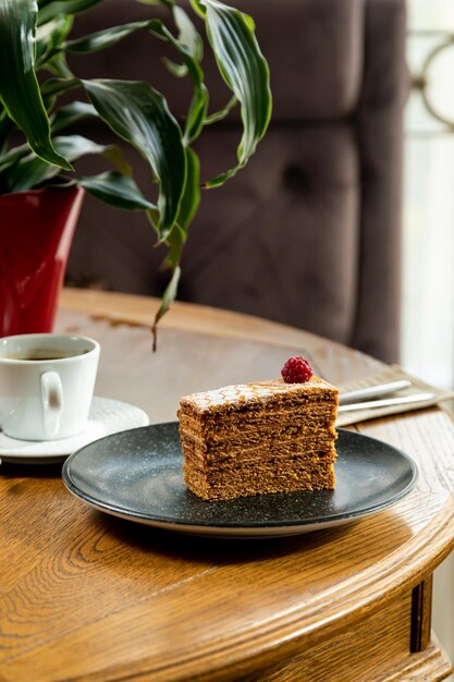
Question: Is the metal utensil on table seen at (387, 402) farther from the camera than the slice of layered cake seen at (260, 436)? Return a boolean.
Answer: True

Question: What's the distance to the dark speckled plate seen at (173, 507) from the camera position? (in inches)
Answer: About 36.1 in.

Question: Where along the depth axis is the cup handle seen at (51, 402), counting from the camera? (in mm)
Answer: About 1042 mm.

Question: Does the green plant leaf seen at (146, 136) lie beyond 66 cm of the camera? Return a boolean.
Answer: True

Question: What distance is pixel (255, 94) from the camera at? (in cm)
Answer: About 110.7 cm.

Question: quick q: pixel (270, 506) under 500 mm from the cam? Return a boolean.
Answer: False

